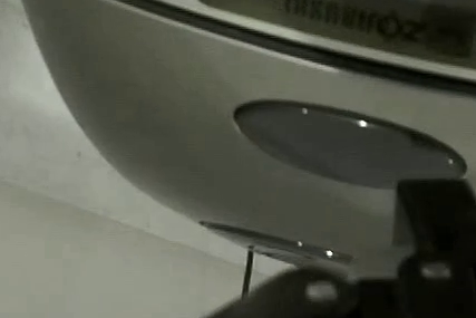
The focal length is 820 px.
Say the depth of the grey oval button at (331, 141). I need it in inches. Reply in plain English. The estimated depth of the grey oval button at (331, 141) from the camera is 8.1 in.
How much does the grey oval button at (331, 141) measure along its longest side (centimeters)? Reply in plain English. Lengthwise, the grey oval button at (331, 141) comes in at around 6.0 cm.
